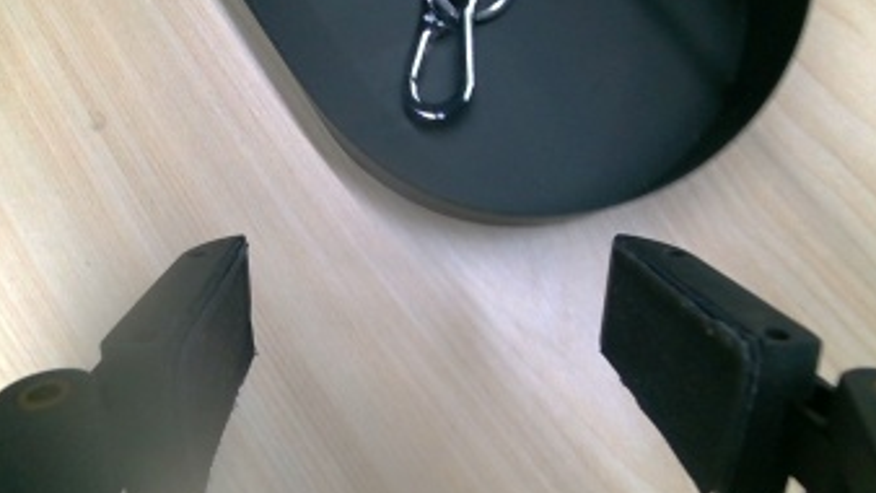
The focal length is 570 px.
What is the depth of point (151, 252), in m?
0.18
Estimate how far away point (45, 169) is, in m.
0.19
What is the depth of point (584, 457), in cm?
17.4
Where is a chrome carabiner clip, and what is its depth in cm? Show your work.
Location: (441, 24)
Edges: (417, 48), (474, 50)
Apparent size = √((474 - 417)² + (50 - 48)²) = 57 px
True size ≈ 1.9 cm
Depth = focal length · true size / apparent size = 570 · 1.9 / 57 = 19.0 cm
